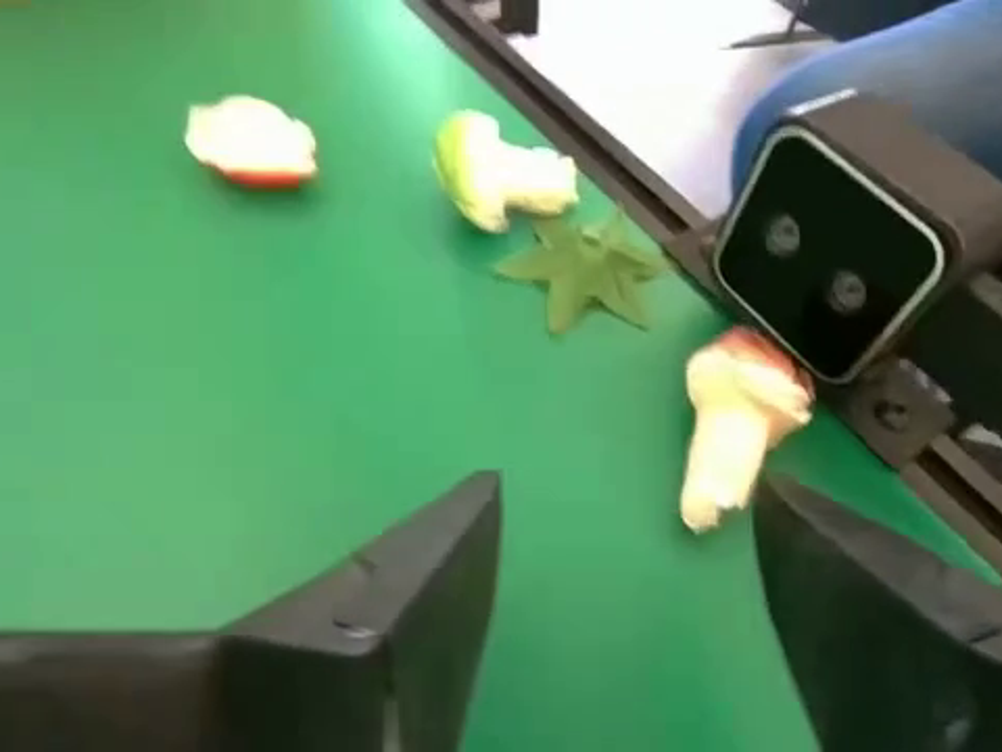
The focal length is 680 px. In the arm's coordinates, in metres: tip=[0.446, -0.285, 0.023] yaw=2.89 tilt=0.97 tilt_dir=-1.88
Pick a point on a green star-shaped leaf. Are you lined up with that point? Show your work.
Green star-shaped leaf: pixel (587, 262)
Spot straight below the gripper: (610, 566)
Gap right in the picture ~ -0.004 m
Gap up in the picture ~ 0.076 m
Picture right, in the arm's axes = (cos(yaw), sin(yaw)) = (cos(2.89), sin(2.89)) = (-0.969, 0.249)
Picture up, in the arm's axes = (-sin(yaw), cos(yaw)) = (-0.249, -0.969)
Move = gap right * picture right + gap up * picture up = -0.004 * (-0.969, 0.249) + 0.076 * (-0.249, -0.969) = (-0.015, -0.075) m
New position = tip + move = (0.446, -0.285) + (-0.015, -0.075) = (0.431, -0.360) m
Distance to move = sqrt((-0.015)**2 + (-0.075)**2) = 0.076 m
Lined up (within 0.02 m)? 0.076 >= 0.02, so no
